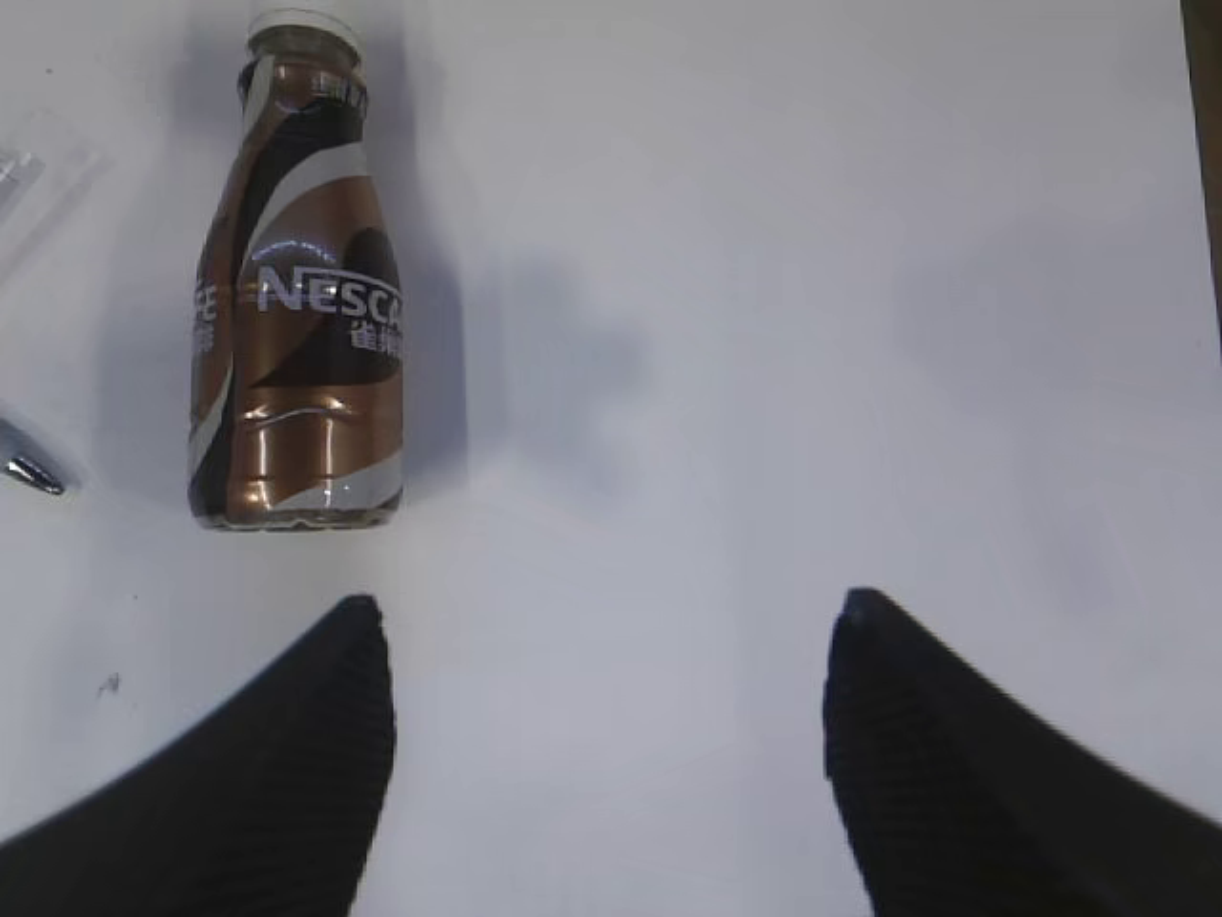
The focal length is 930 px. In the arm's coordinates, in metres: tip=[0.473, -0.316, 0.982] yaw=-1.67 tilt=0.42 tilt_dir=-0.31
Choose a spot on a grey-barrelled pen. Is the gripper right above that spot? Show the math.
Grey-barrelled pen: pixel (23, 467)
Where the gripper would land: (540, 490)
Error right in the image ≈ -0.157 m
Error up in the image ≈ 0.010 m
Image right, in the arm's axes = (cos(yaw), sin(yaw)) = (cos(-1.67), sin(-1.67)) = (-0.099, -0.995)
Image up, in the arm's axes = (-sin(yaw), cos(yaw)) = (0.995, -0.099)
Move = error right × image right + error up × image up = -0.157 × (-0.099, -0.995) + 0.010 × (0.995, -0.099) = (0.025, 0.155) m
Target = tip + move = (0.473, -0.316) + (0.025, 0.155) = (0.498, -0.161) m
Distance to move = √(0.025² + 0.155²) = 0.157 m
Lined up (within 0.02 m)? 0.157 ≥ 0.02, so no
